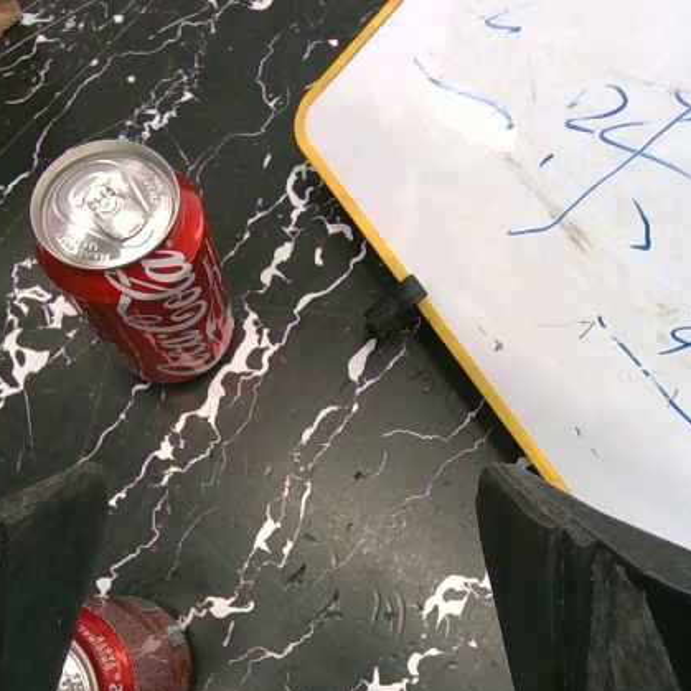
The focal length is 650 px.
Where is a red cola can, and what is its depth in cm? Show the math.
Position in the image: (119, 221)
Endpoints: (81, 309), (202, 204)
Apparent span = √((202 − 81)² + (309 − 204)²) = 160 px
True span ≈ 6.0 cm
Depth = focal length × true span / apparent span = 650 × 6.0 / 160 = 24.4 cm
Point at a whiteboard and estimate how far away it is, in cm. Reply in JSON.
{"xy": [611, 188], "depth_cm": 27.5}
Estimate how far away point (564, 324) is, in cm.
28.8
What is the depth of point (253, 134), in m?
0.378
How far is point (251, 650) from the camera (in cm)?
29.6
